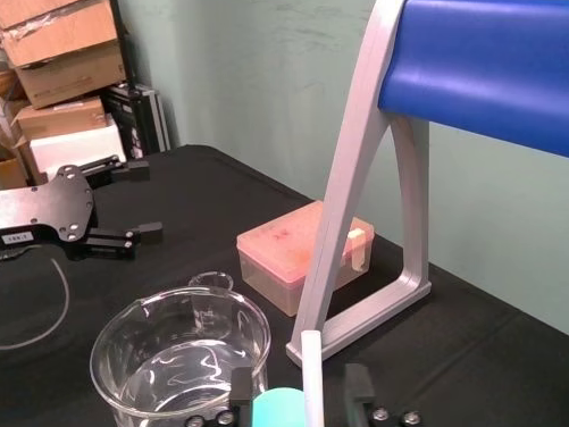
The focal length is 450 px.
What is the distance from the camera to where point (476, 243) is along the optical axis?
2.492 feet

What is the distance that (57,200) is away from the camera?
358mm

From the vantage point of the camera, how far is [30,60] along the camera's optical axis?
4.957 feet

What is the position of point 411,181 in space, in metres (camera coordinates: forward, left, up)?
(0.364, -0.102, 0.026)

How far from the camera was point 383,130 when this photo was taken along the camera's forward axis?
30.3 centimetres

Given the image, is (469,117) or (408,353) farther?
(408,353)

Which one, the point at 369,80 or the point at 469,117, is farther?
the point at 369,80

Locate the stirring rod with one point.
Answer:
(312, 404)

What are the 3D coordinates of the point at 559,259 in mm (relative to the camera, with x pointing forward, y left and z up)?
(650, -397, -67)

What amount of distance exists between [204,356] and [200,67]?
1.222 m

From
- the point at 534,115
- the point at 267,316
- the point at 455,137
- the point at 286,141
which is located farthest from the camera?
the point at 286,141

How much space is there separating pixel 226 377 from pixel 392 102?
198 millimetres

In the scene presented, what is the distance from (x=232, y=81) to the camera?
4.061 feet

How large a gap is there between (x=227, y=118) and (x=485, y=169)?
0.818 metres

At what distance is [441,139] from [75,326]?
61.1cm

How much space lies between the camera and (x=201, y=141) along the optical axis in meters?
1.540

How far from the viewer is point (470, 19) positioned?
0.243 meters

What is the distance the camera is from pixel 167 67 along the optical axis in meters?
1.564
